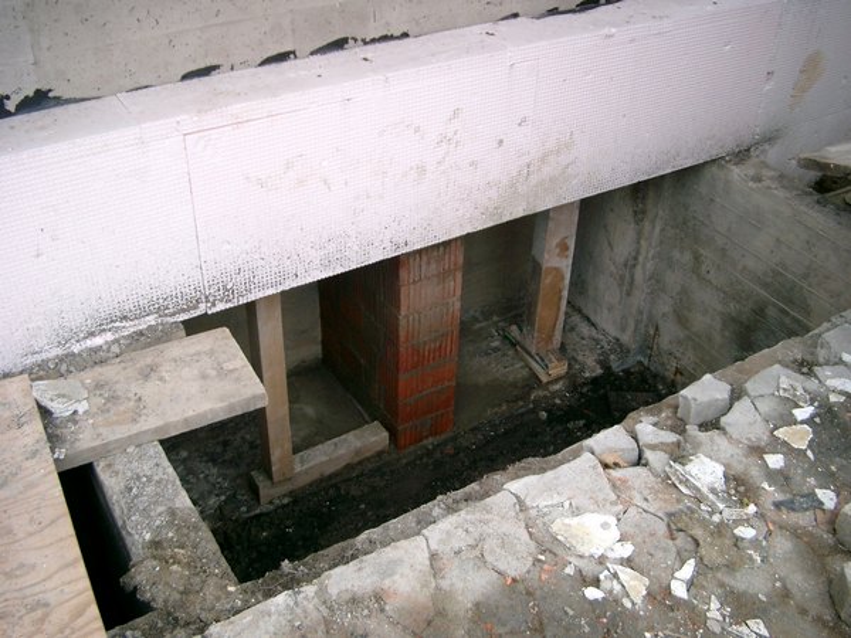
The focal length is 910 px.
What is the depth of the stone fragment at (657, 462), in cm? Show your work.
Endpoints: (641, 461), (670, 460)
True size ≈ 7.0 cm
Size in pixels = √((670 − 641)² + (461 − 460)²) = 29 px
Depth = focal length × true size / size in pixels = 910 × 7.0 / 29 = 219.7 cm
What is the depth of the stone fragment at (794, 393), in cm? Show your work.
Endpoints: (778, 385), (811, 404)
True size ≈ 10.7 cm
Size in pixels = √((811 − 778)² + (404 − 385)²) = 38 px
Depth = focal length × true size / size in pixels = 910 × 10.7 / 38 = 256.2 cm
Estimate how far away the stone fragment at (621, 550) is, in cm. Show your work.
Endpoints: (605, 552), (634, 550)
True size ≈ 6.6 cm
Size in pixels = √((634 − 605)² + (552 − 550)²) = 29 px
Depth = focal length × true size / size in pixels = 910 × 6.6 / 29 = 207.1 cm
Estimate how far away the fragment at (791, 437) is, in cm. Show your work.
Endpoints: (773, 434), (813, 434)
True size ≈ 10.7 cm
Size in pixels = 813 − 773 = 40 px
Depth = focal length × true size / size in pixels = 910 × 10.7 / 40 = 243.4 cm
